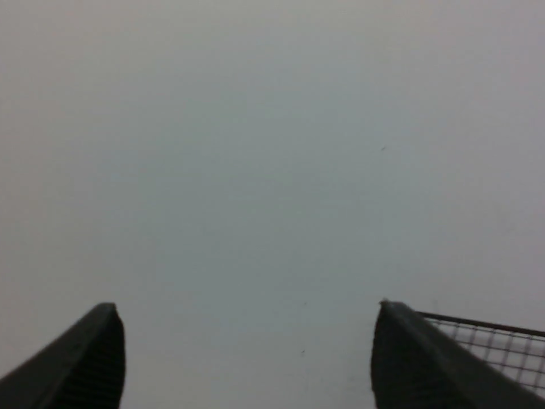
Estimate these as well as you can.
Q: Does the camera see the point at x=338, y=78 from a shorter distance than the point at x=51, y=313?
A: yep
